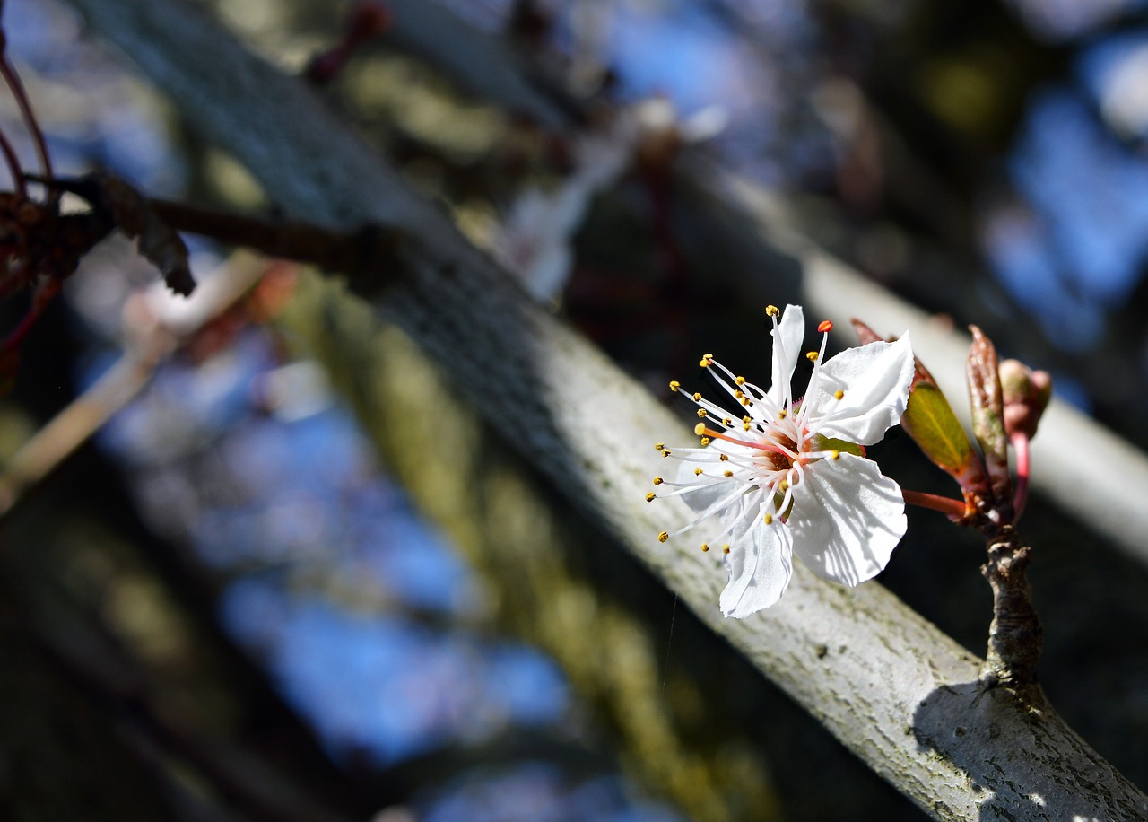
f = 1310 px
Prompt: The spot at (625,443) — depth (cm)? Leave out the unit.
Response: 12.1

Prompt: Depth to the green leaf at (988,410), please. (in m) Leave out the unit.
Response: 0.110

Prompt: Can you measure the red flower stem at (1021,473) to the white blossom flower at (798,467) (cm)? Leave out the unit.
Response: 2.0

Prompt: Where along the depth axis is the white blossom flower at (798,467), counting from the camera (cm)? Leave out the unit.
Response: 11.0

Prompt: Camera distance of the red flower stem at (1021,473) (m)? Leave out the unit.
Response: 0.112

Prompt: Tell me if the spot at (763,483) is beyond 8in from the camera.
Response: No.

